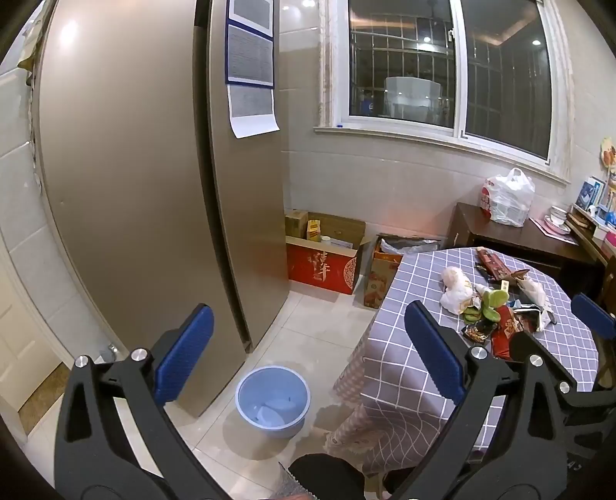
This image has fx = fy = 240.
[request] Which one is closer to the lens, the point at column 386, row 81 or the point at column 182, row 332, in this image?
[reply] The point at column 182, row 332.
[request] Determine the distance from the point at column 182, row 332 to the point at column 386, row 81. Use centimetres. A rough figure will do.
[reply] About 151 cm.
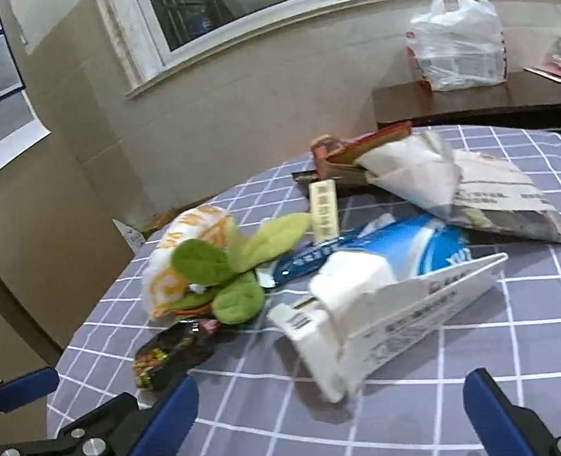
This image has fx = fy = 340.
[request] Which one is closer to the lens, the point at column 364, row 291 or the point at column 81, row 60, in this image?
[reply] The point at column 364, row 291.
[request] Determine the distance from the point at column 230, row 373 to the point at column 320, row 244. Use centimetres. A rough figure will do.
[reply] About 11 cm.
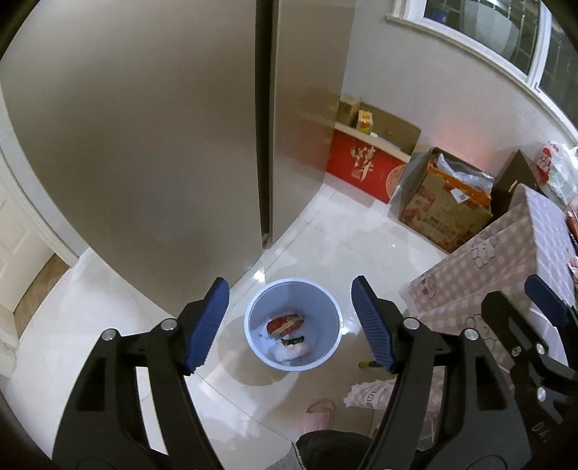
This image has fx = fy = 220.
[request] Which one is closer to the lens, the point at column 365, row 294 or the point at column 424, row 220, in this image?
[reply] The point at column 365, row 294.
[request] Determine the distance from the point at column 291, row 287 to the point at column 151, row 72. Use centimetres. A rough figure will do.
[reply] About 59 cm.
